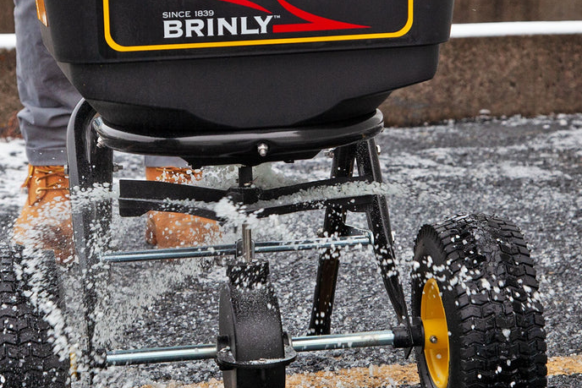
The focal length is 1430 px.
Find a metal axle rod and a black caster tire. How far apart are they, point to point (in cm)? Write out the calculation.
Metal axle rod: pixel (295, 342), depth ≈ 194.7 cm
Black caster tire: pixel (15, 371), depth ≈ 187.8 cm
Difference in the image plane ≈ 37.1 cm
Depth difference = 194.7 - 187.8 = 6.9 cm
Distance = sqrt(difference in the image plane^2 + depth difference^2) = sqrt(37.1^2 + 6.9^2) = 37.7 cm
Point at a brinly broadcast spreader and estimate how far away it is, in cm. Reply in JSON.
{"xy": [249, 91], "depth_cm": 179.2}
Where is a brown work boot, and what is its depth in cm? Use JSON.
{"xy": [46, 212], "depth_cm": 252.8}
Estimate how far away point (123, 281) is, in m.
2.788
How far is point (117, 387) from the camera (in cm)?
228.4
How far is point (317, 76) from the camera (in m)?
1.800
